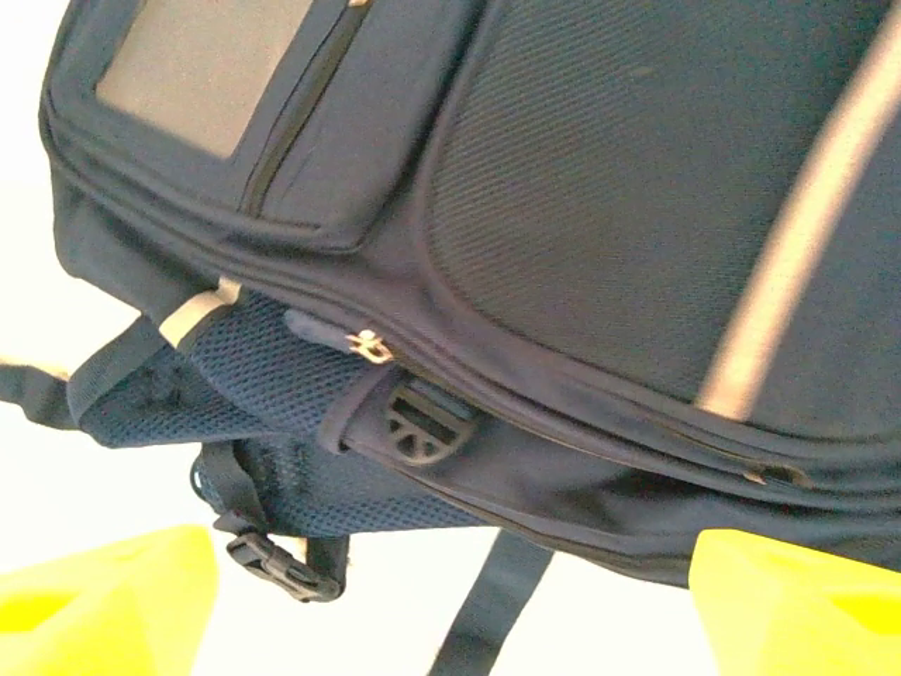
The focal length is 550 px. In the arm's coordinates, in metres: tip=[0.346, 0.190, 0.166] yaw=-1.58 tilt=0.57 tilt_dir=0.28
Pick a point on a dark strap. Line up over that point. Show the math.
Dark strap: at (511, 573)
Where the gripper would land: (508, 465)
Error right in the image: about -0.005 m
Error up in the image: about -0.054 m
Image right, in the arm's axes = (cos(yaw), sin(yaw)) = (cos(-1.58), sin(-1.58)) = (-0.009, -1.000)
Image up, in the arm's axes = (-sin(yaw), cos(yaw)) = (1.000, -0.009)
Move = error right * image right + error up * image up = -0.005 * (-0.009, -1.000) + (-0.054) * (1.000, -0.009) = (-0.054, 0.005) m
New position = tip + move = (0.346, 0.190) + (-0.054, 0.005) = (0.292, 0.195) m
Distance to move = sqrt((-0.054)^2 + 0.005^2) = 0.054 m
Already lined up (within 0.02 m)? 0.054 >= 0.02, so no
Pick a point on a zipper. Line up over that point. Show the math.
Zipper: at (342, 34)
Where the gripper would land: (508, 465)
Error right in the image: about -0.051 m
Error up in the image: about 0.145 m
Image right, in the arm's axes = (cos(yaw), sin(yaw)) = (cos(-1.58), sin(-1.58)) = (-0.009, -1.000)
Image up, in the arm's axes = (-sin(yaw), cos(yaw)) = (1.000, -0.009)
Move = error right * image right + error up * image up = -0.051 * (-0.009, -1.000) + 0.145 * (1.000, -0.009) = (0.145, 0.050) m
New position = tip + move = (0.346, 0.190) + (0.145, 0.050) = (0.491, 0.240) m
Distance to move = sqrt(0.145^2 + 0.050^2) = 0.153 m
Already lined up (within 0.02 m)? 0.153 >= 0.02, so no
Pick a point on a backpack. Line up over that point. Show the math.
Backpack: at (542, 271)
Where the gripper would land: (508, 465)
Error right in the image: about 0.013 m
Error up in the image: about 0.059 m
Image right, in the arm's axes = (cos(yaw), sin(yaw)) = (cos(-1.58), sin(-1.58)) = (-0.009, -1.000)
Image up, in the arm's axes = (-sin(yaw), cos(yaw)) = (1.000, -0.009)
Move = error right * image right + error up * image up = 0.013 * (-0.009, -1.000) + 0.059 * (1.000, -0.009) = (0.059, -0.014) m
New position = tip + move = (0.346, 0.190) + (0.059, -0.014) = (0.405, 0.176) m
Distance to move = sqrt(0.059^2 + (-0.014)^2) = 0.061 m
Already lined up (within 0.02 m)? 0.061 >= 0.02, so no
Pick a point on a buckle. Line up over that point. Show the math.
Buckle: at (251, 548)
Where the gripper would land: (508, 465)
Error right in the image: about -0.120 m
Error up in the image: about -0.046 m
Image right, in the arm's axes = (cos(yaw), sin(yaw)) = (cos(-1.58), sin(-1.58)) = (-0.009, -1.000)
Image up, in the arm's axes = (-sin(yaw), cos(yaw)) = (1.000, -0.009)
Move = error right * image right + error up * image up = -0.120 * (-0.009, -1.000) + (-0.046) * (1.000, -0.009) = (-0.045, 0.120) m
New position = tip + move = (0.346, 0.190) + (-0.045, 0.120) = (0.301, 0.310) m
Distance to move = sqrt((-0.045)^2 + 0.120^2) = 0.128 m
Already lined up (within 0.02 m)? 0.128 >= 0.02, so no
